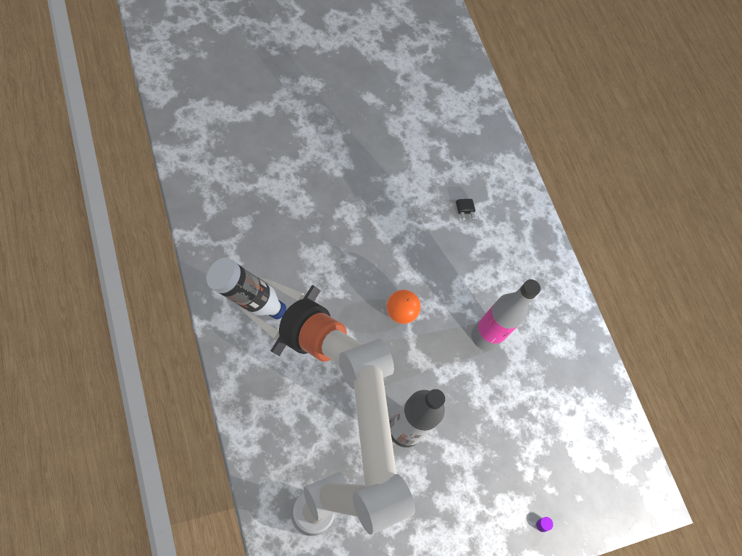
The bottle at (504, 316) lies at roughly 1.44 m from the camera.
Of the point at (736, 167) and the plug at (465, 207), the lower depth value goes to the plug at (465, 207).
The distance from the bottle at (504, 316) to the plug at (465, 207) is 0.33 m.
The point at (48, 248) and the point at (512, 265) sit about 1.44 m from each other.
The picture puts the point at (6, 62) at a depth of 2.62 m.
